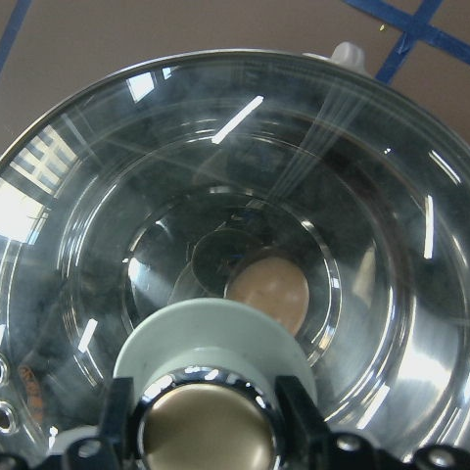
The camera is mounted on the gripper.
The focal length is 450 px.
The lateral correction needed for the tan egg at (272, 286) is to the right.
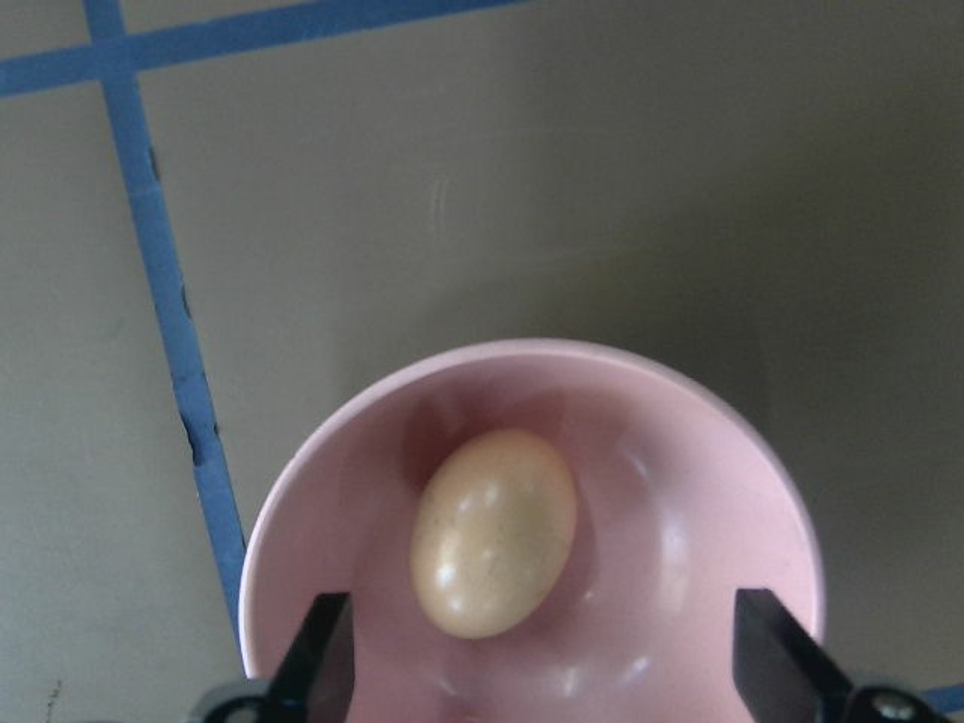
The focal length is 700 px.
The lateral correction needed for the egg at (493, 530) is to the left.
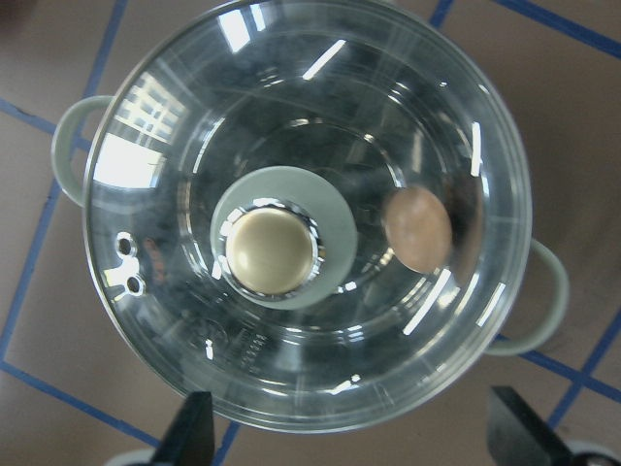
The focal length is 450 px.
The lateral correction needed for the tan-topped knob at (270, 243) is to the left.
